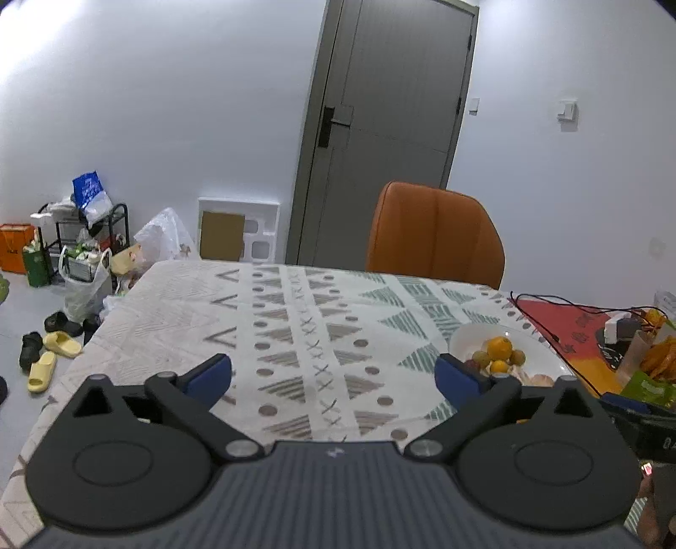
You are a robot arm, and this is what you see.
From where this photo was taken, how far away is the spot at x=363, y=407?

About 30.7 centimeters

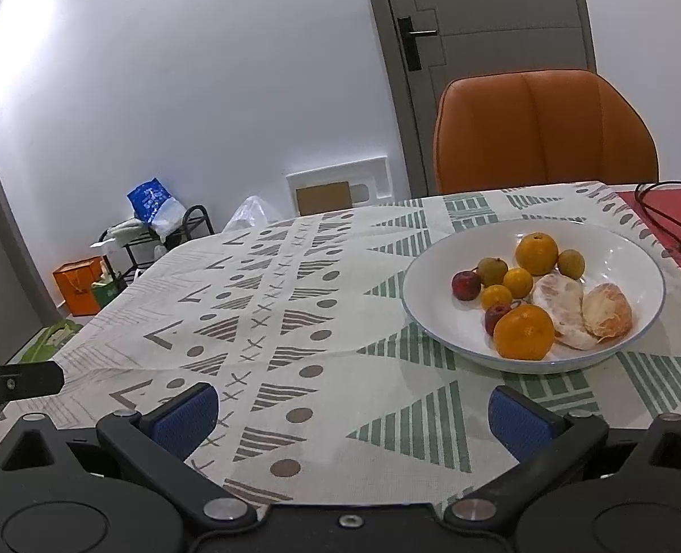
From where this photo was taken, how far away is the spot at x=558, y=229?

About 35.3 centimeters

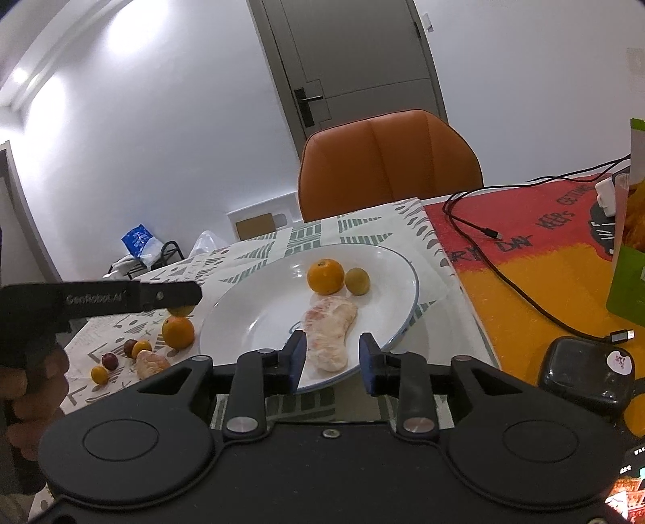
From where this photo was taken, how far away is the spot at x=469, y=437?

About 4.9 centimeters

